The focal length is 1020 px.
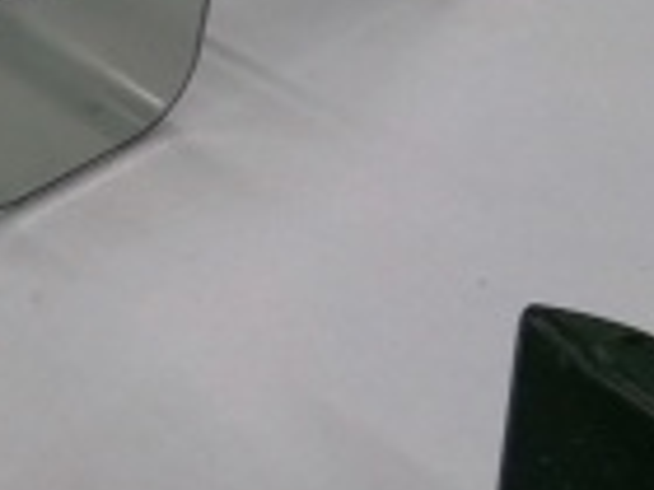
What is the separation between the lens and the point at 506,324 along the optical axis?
0.603ft

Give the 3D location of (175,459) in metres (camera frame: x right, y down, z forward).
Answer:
(-0.022, 0.031, 0.145)

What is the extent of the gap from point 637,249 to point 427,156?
0.04 m

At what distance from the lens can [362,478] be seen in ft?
0.50

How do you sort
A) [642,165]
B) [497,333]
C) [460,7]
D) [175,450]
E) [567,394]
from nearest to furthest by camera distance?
1. [567,394]
2. [175,450]
3. [497,333]
4. [642,165]
5. [460,7]

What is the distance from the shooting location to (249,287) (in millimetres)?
176

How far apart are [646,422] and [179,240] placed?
0.360ft

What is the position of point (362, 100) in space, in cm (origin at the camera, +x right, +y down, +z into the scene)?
(0.6, -3.1, 22.5)

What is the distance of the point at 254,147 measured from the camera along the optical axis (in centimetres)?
20.4

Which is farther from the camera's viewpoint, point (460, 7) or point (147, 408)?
point (460, 7)

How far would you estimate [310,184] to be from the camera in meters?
0.20

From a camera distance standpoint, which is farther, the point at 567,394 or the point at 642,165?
the point at 642,165

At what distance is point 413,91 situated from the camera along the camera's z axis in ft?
0.76

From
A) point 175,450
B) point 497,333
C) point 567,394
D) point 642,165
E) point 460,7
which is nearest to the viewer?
point 567,394

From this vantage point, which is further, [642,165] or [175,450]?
[642,165]

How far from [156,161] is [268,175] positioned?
2.2 cm

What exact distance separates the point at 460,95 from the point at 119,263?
95mm

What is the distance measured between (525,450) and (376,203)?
0.10 meters

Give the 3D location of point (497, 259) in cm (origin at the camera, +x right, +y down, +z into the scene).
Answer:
(3.0, 0.3, 19.6)

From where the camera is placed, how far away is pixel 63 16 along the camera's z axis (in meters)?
0.16

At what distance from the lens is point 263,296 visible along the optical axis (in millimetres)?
174

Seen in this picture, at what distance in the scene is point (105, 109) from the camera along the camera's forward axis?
18.0 cm

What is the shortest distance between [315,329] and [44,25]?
6.6 cm
